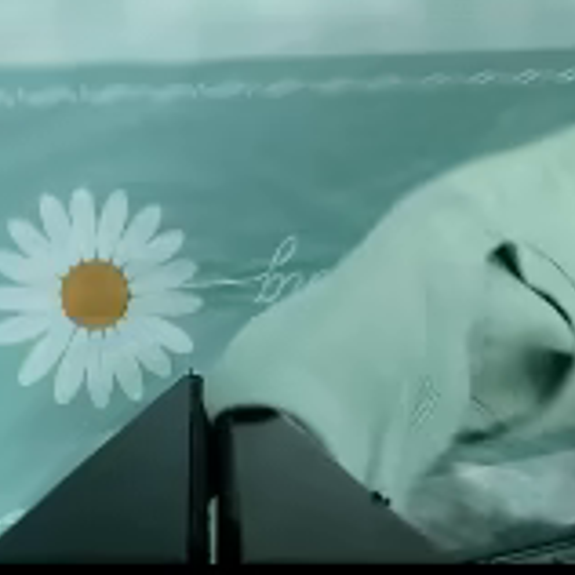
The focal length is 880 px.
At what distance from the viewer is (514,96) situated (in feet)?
1.913

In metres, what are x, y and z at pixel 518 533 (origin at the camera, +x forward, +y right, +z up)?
(0.561, 0.144, -0.154)

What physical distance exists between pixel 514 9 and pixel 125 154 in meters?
0.285

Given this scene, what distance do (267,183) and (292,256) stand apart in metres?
0.045

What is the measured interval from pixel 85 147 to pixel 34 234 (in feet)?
0.187

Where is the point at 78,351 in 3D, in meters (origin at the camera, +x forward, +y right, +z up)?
(0.460, -0.111, -0.034)

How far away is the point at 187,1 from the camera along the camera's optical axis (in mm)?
506

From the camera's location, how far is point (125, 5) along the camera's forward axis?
492mm

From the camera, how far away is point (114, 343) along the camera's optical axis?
468 mm

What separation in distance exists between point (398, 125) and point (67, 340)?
244 mm

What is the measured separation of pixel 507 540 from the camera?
1.830 feet

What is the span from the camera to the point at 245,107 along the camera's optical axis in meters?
0.512

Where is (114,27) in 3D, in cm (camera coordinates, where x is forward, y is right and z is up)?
(48.8, -9.8, 14.8)

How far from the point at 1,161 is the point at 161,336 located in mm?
128

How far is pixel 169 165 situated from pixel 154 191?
0.057 ft

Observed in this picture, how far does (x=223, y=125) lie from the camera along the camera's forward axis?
0.506 metres

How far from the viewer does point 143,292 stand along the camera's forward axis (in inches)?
18.80

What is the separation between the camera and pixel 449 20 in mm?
570
